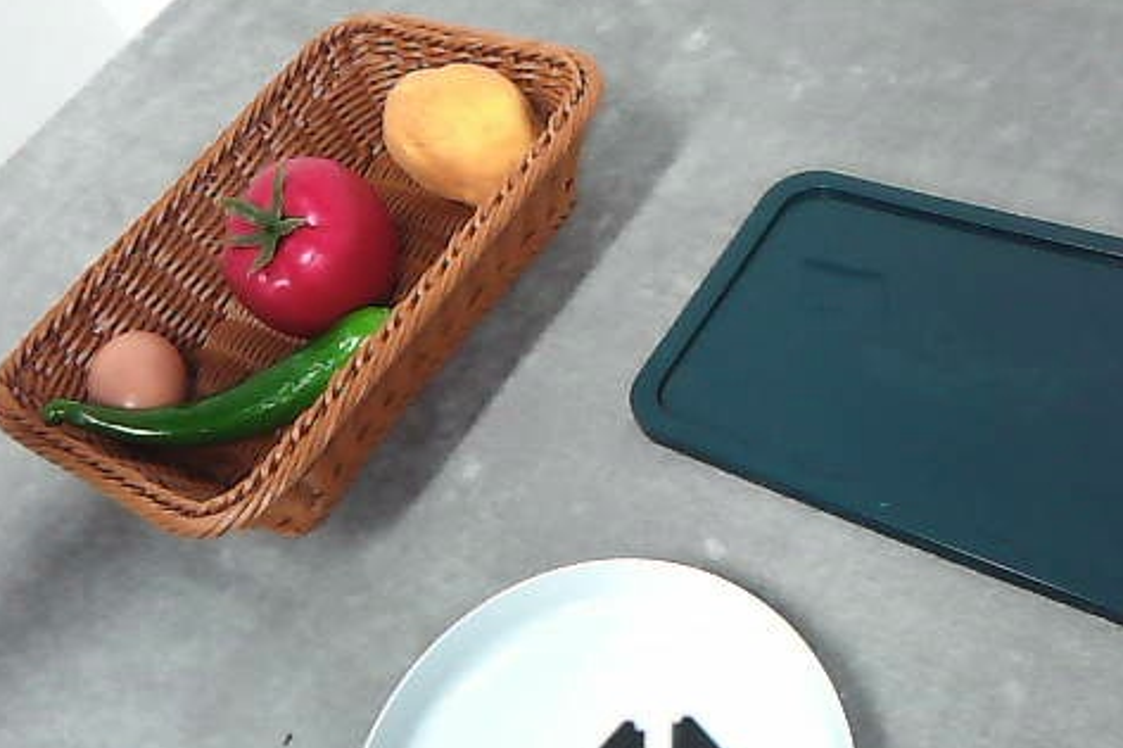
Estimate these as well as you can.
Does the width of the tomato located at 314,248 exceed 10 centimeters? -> No.
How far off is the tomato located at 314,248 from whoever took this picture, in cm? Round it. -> Somewhere near 49 centimeters.
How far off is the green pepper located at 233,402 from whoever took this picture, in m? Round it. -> About 0.49 meters.
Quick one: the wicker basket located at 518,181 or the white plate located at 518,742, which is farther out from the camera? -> The wicker basket, I'd say.
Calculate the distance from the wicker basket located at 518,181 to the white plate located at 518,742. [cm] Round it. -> Just about 25 centimeters.
